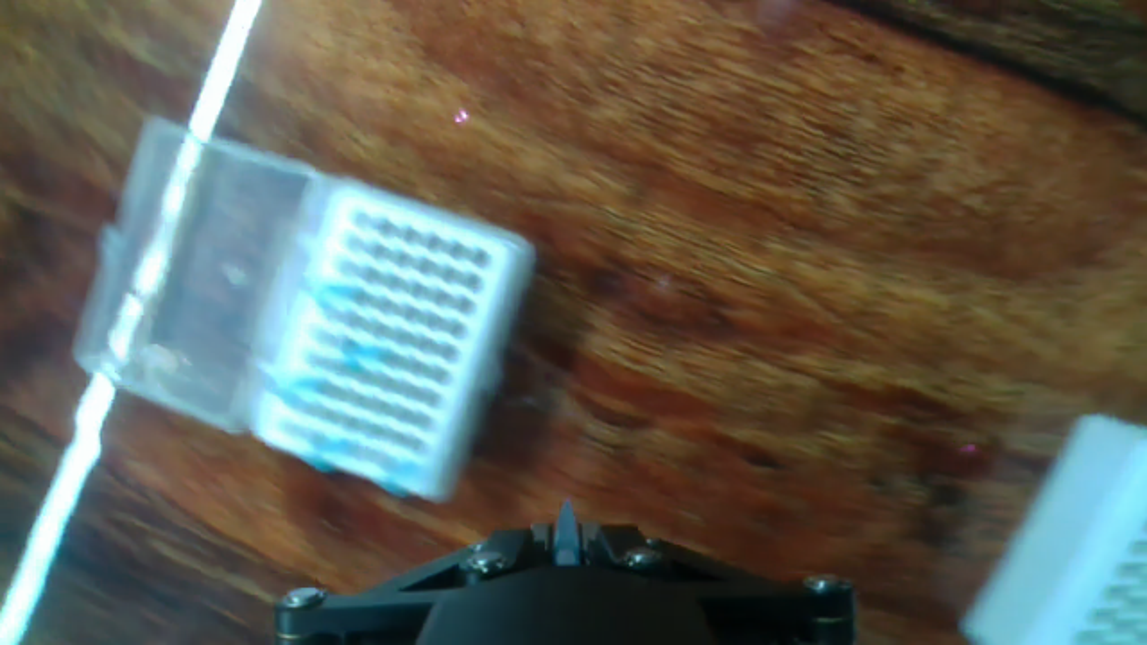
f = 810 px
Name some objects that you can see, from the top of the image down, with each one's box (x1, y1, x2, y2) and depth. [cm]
white pipette tip box: [75, 120, 534, 500], 34.0 cm
white pipette tip box: [962, 416, 1147, 645], 33.8 cm

